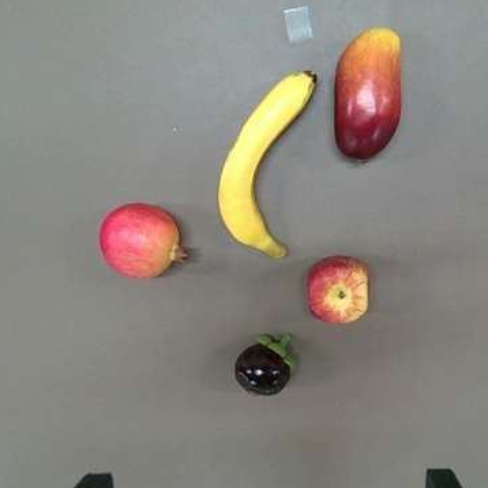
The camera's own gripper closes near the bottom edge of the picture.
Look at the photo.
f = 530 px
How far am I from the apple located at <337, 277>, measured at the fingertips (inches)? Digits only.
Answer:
14.6
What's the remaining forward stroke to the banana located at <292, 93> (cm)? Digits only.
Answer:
35.8
